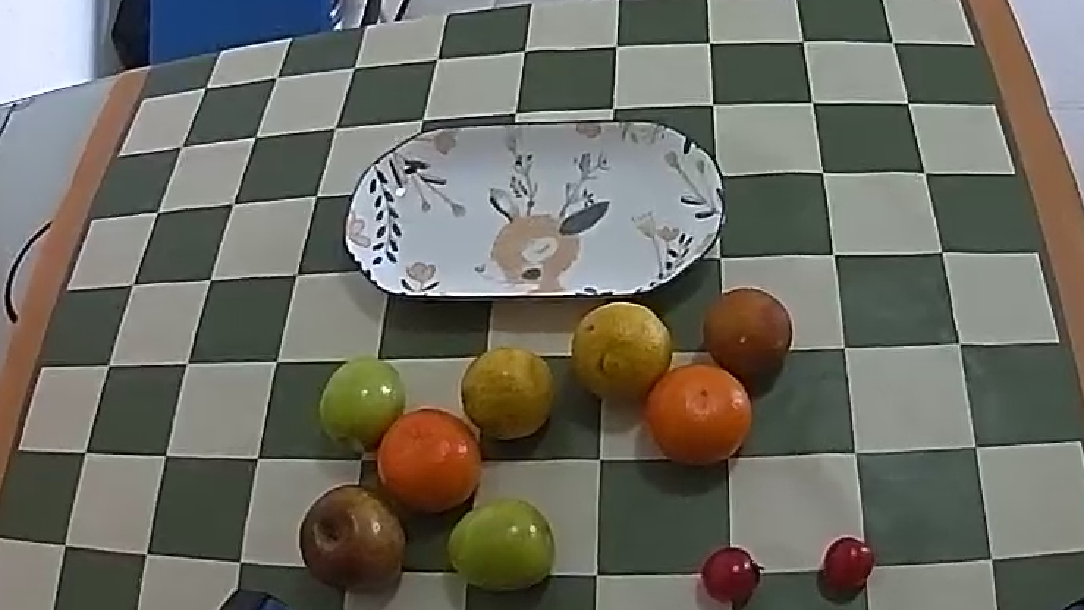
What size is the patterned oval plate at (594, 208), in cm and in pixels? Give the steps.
Actual span ≈ 27.4 cm
Edge pixels: (347, 213), (723, 205)
Span in pixels = sqrt((723 - 347)^2 + (213 - 205)^2) = 376 px
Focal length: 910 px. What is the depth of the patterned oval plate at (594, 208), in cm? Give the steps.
Distance from the camera = focal length * actual span / span in pixels = 910 * 27.4 / 376 = 66.3 cm
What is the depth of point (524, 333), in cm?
60.3
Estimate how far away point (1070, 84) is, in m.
1.679
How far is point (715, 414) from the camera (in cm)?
52.2
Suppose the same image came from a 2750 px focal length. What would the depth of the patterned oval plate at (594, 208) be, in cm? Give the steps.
Distance from the camera = focal length * actual span / span in pixels = 2750 * 27.4 / 376 = 200.4 cm
